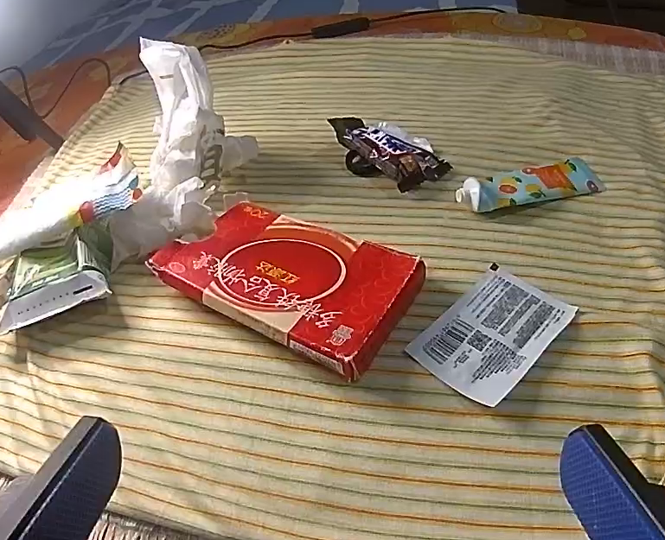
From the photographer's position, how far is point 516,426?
0.774 feet

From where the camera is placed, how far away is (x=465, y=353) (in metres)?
0.27

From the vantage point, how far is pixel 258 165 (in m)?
0.41

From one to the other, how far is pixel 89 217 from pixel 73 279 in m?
0.04

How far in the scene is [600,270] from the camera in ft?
0.94

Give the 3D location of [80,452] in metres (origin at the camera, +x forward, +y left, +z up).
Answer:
(0.090, 0.049, -0.035)

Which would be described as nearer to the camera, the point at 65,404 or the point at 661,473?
the point at 661,473

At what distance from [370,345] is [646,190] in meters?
0.23

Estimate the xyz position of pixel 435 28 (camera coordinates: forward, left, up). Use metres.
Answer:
(0.583, -0.123, 0.289)

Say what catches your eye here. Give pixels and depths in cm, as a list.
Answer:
- red box (290, 289): 28.9 cm
- white label (493, 336): 26.8 cm
- small tube (532, 185): 33.4 cm
- striped cloth (333, 470): 23.7 cm
- dark candy wrapper (389, 155): 35.2 cm

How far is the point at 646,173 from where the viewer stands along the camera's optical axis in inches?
13.25

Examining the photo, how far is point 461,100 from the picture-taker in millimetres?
429

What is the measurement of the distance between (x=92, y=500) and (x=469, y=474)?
0.18 m

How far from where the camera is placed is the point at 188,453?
0.834ft

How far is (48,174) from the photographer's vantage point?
46.5cm

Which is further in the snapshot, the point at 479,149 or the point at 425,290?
the point at 479,149

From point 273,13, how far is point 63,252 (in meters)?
0.60

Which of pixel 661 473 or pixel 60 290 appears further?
pixel 60 290
